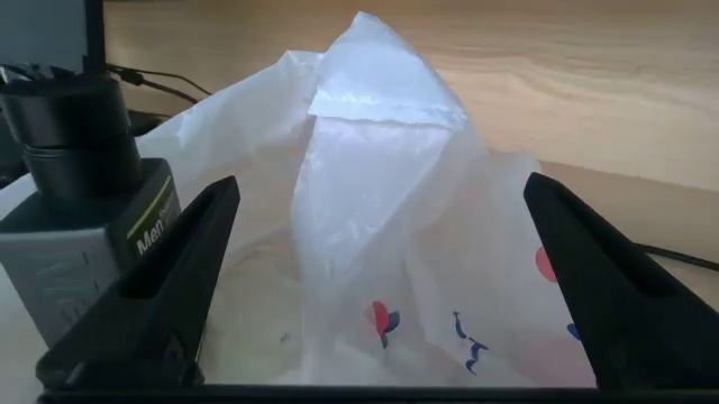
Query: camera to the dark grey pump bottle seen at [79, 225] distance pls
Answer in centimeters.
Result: The dark grey pump bottle seen at [79, 225] sits about 10.8 centimeters away.
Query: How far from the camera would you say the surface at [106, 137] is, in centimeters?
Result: I'd estimate 11.6 centimeters.
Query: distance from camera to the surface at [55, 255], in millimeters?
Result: It's roughly 107 millimeters from the lens.
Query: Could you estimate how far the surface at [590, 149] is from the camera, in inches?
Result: Estimated at 13.1 inches.
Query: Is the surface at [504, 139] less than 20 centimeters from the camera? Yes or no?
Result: No
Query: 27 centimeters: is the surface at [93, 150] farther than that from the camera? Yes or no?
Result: No
